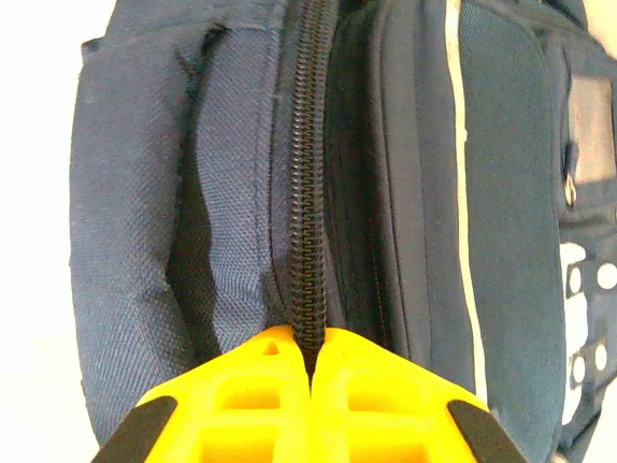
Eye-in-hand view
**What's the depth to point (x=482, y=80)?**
Approximately 18.0 cm.

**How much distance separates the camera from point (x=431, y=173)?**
Close to 15.6 cm.

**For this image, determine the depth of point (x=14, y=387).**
The depth is 15.3 cm.

